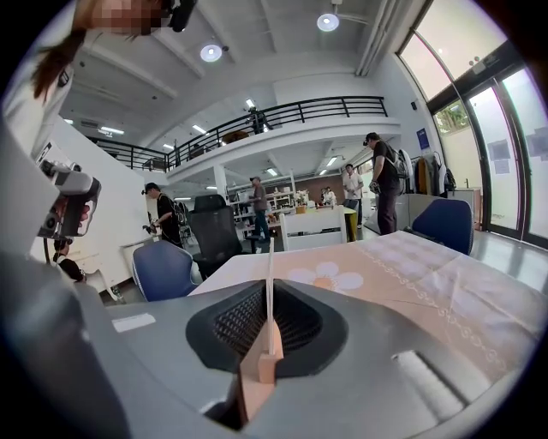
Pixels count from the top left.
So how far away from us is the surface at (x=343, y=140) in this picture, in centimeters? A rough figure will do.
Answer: 327 cm.
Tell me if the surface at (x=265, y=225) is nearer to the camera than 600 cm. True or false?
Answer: True.
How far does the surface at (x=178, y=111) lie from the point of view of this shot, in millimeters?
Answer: 3753 mm.
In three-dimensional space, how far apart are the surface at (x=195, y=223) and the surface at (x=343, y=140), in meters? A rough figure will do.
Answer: 4.29 m.
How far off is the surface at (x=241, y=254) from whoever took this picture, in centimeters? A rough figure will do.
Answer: 147 cm.
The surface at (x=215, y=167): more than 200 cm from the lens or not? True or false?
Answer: True.
